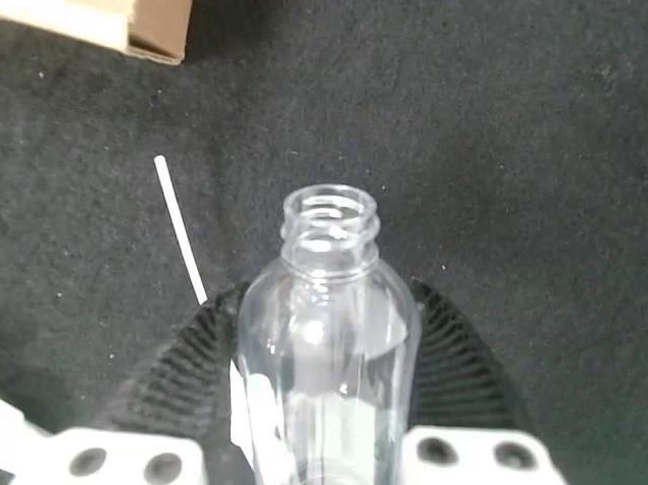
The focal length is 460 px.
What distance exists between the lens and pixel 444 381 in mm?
95

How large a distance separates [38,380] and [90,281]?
5.0 cm

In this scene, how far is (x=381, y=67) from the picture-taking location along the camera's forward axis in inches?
6.45

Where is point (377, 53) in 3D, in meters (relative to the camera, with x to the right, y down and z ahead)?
(0.019, -0.067, 0.162)

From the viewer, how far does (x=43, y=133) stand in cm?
16.3

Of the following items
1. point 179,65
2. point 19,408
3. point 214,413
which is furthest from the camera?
point 19,408

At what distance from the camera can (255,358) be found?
11.1 centimetres

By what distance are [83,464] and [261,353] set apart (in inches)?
1.70

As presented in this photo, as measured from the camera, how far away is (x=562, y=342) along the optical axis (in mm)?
198

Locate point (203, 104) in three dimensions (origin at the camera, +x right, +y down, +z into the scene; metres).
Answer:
(-0.043, -0.049, 0.164)

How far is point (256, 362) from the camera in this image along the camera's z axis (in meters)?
0.111

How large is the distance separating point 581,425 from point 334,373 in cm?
16.0

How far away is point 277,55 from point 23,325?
143 millimetres

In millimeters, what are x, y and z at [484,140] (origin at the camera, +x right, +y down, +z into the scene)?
(60, -38, 173)

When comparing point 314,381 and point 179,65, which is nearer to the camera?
point 314,381

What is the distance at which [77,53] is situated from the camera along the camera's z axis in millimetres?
157

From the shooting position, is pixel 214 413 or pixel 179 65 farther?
pixel 179 65

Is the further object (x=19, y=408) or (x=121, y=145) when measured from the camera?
(x=19, y=408)

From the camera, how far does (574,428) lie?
0.210 meters

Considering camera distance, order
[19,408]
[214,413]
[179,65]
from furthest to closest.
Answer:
[19,408] > [179,65] > [214,413]

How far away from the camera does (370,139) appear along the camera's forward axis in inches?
6.70

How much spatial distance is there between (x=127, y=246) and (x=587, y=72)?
18.1cm

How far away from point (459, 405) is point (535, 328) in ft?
0.404
